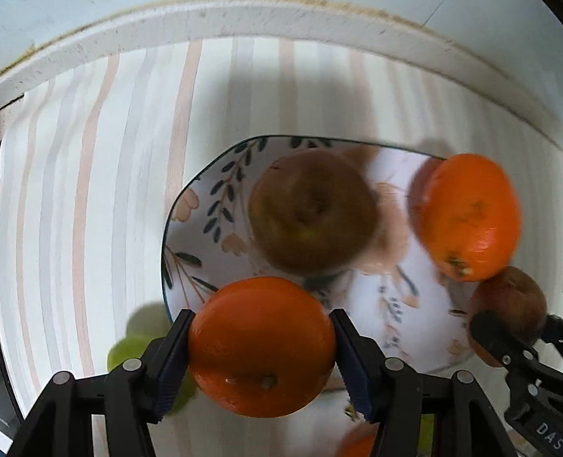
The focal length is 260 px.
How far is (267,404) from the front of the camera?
81 millimetres

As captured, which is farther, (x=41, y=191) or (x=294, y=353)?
(x=41, y=191)

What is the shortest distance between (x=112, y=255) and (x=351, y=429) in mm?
240

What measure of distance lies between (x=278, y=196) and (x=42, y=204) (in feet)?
0.68

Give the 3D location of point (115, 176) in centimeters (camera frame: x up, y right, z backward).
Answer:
(4.1, -12.3, -16.3)

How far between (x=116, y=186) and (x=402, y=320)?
236 mm

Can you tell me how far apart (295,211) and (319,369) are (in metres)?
0.06

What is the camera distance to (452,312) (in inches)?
6.88

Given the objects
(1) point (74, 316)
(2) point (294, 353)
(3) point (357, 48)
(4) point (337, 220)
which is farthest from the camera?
(3) point (357, 48)

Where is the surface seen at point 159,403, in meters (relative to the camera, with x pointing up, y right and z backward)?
(-0.051, -0.035, -0.056)

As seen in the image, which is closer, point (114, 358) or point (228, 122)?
point (114, 358)

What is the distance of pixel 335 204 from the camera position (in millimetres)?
111

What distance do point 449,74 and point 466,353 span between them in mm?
275

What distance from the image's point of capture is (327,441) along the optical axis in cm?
16.2

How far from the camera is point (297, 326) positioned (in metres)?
0.09

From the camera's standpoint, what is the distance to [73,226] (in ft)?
0.51

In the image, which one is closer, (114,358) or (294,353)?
(294,353)

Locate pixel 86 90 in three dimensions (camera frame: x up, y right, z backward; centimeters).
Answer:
(13.4, -17.6, -16.3)

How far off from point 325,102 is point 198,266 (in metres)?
0.15

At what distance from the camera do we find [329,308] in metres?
0.17

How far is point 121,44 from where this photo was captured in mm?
157

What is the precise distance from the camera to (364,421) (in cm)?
16.7

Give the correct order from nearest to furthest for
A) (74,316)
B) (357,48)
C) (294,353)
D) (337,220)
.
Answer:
(294,353), (337,220), (74,316), (357,48)
